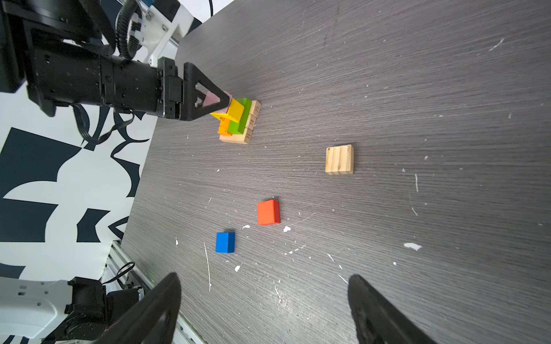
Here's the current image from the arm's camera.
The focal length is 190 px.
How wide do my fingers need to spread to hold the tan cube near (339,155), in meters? 0.030 m.
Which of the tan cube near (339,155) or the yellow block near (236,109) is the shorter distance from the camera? The tan cube.
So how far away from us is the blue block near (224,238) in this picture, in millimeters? 322 mm.
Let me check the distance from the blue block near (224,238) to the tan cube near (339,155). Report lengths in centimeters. 21.9 cm.
